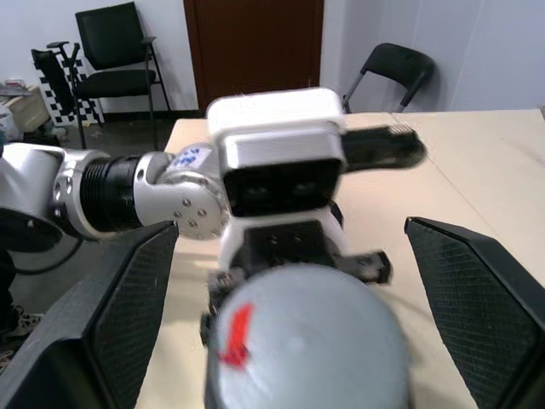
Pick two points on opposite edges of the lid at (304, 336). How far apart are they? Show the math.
True size ≈ 5.0 cm
Edge pixels: (210, 336), (404, 336)
Size in the image = 404 - 210 = 194 px
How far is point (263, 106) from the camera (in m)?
0.115
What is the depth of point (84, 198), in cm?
23.2
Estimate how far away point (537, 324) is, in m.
0.056
